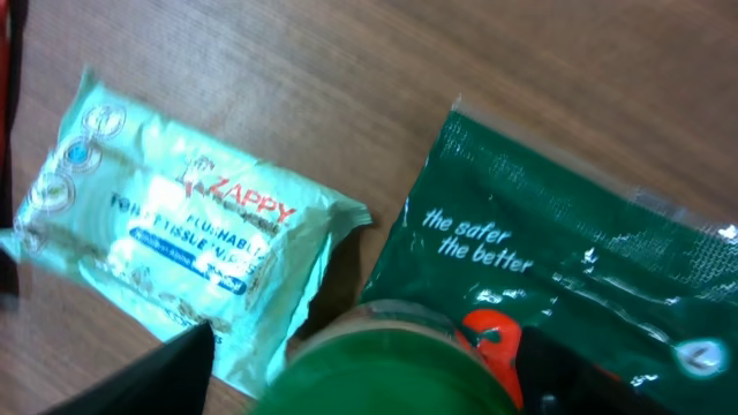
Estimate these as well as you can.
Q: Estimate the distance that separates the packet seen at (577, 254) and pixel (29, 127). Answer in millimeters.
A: about 240 millimeters
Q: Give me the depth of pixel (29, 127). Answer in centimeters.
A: about 16.6 centimeters
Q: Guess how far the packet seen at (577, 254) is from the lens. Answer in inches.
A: about 5.8 inches
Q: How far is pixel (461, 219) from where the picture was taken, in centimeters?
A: about 14.9 centimeters
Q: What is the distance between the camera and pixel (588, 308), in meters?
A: about 0.146 meters
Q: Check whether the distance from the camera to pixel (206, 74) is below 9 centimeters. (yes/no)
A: no
